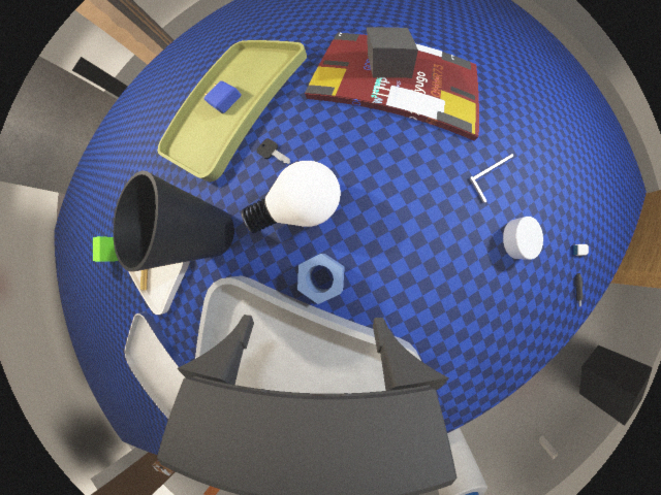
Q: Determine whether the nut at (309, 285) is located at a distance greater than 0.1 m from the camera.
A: yep
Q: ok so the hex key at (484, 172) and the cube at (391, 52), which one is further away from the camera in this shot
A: the hex key
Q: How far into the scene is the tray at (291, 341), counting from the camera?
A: 0.205 m
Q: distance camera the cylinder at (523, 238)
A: 0.152 m
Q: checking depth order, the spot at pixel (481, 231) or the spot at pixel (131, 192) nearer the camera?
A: the spot at pixel (131, 192)
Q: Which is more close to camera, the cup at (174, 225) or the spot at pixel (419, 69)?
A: the cup at (174, 225)
